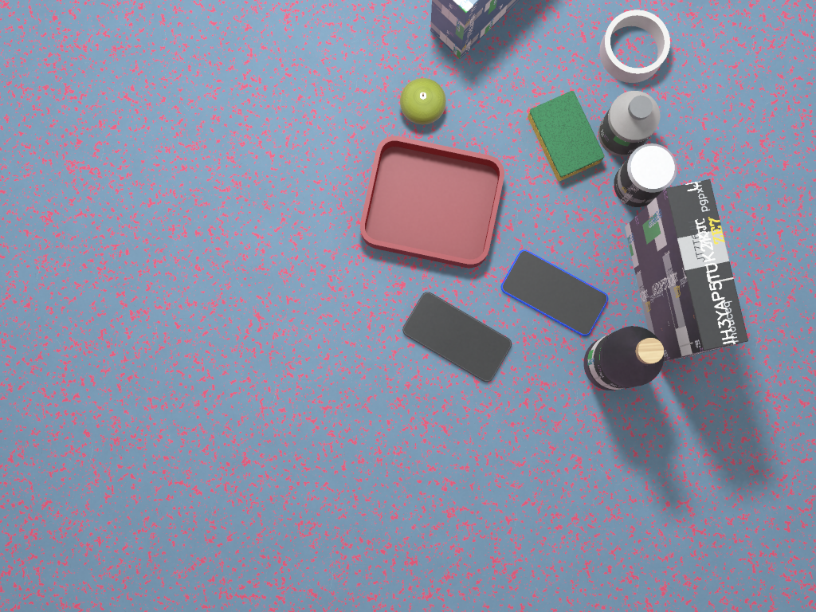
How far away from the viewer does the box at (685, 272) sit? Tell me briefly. Its depth is about 1.50 m.
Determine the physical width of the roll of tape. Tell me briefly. Looks like 0.09 m.
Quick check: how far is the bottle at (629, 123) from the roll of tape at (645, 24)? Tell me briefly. ~0.20 m
